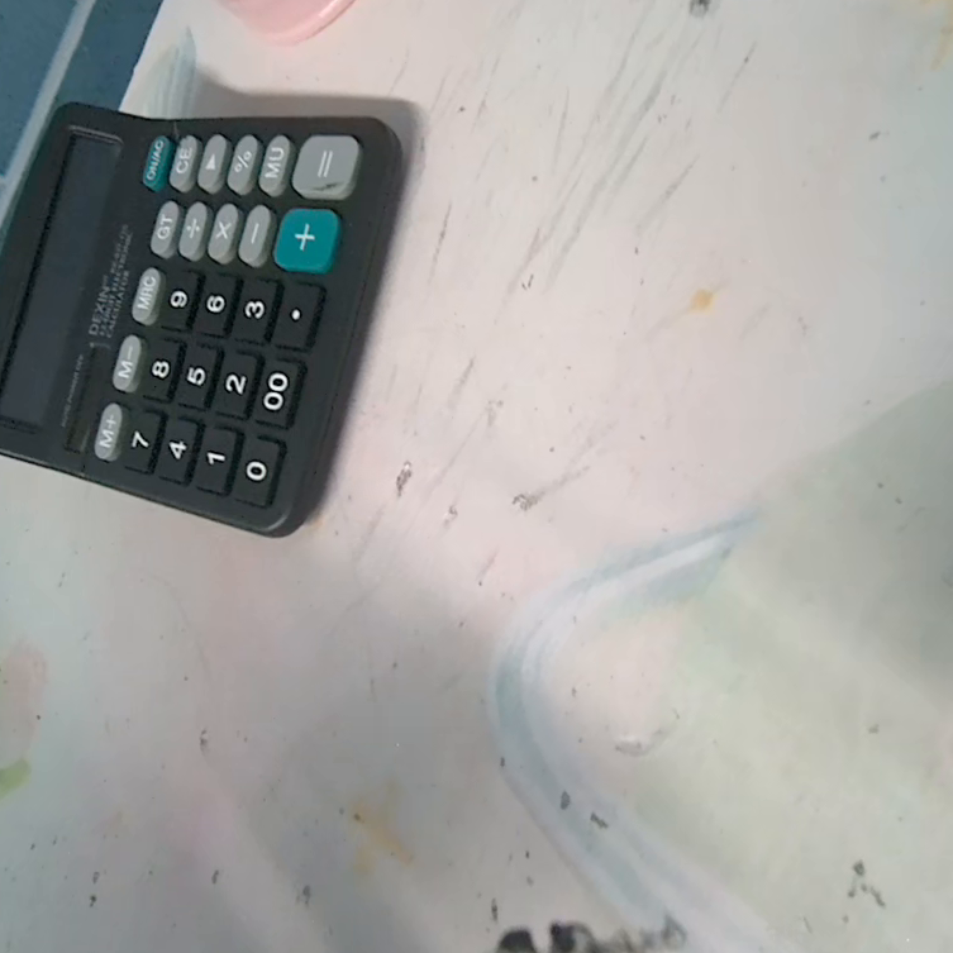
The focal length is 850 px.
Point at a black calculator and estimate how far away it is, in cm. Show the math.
Position in the image: (199, 241)
Endpoints: (130, 493), (226, 118)
Size in the image = √((226 - 130)² + (493 - 118)²) = 387 px
True size ≈ 11.8 cm
Depth = focal length · true size / size in the image = 850 · 11.8 / 387 = 25.9 cm
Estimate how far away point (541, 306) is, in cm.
21.9
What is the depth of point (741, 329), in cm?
18.7
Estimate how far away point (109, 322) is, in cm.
28.6
